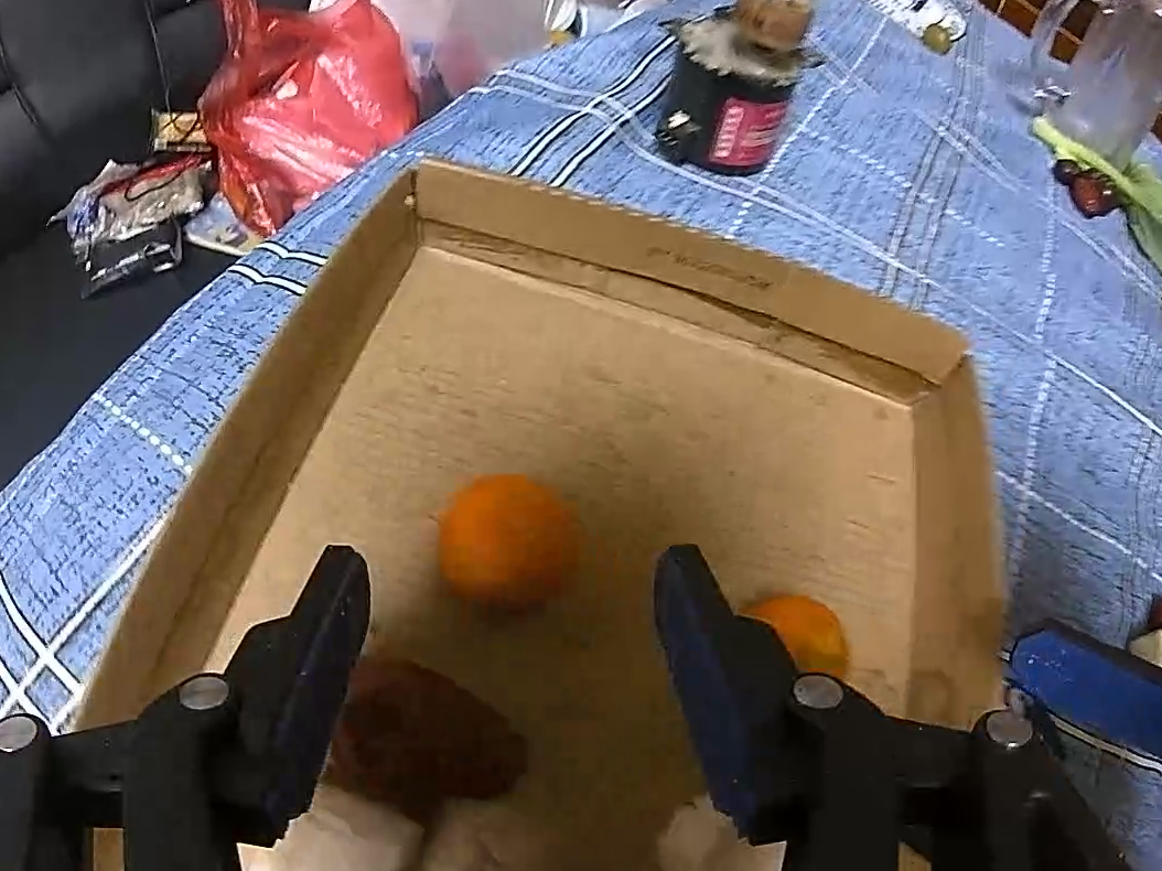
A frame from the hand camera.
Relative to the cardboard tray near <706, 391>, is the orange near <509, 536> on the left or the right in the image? left
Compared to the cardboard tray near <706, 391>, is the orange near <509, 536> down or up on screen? down
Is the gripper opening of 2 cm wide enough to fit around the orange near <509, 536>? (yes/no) no
